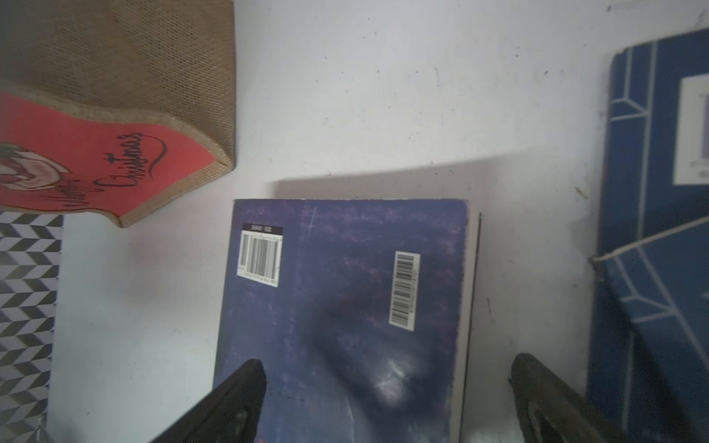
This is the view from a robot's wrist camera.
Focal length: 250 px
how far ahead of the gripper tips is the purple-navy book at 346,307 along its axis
Around 1.1 cm.
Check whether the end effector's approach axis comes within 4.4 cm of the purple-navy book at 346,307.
Yes.
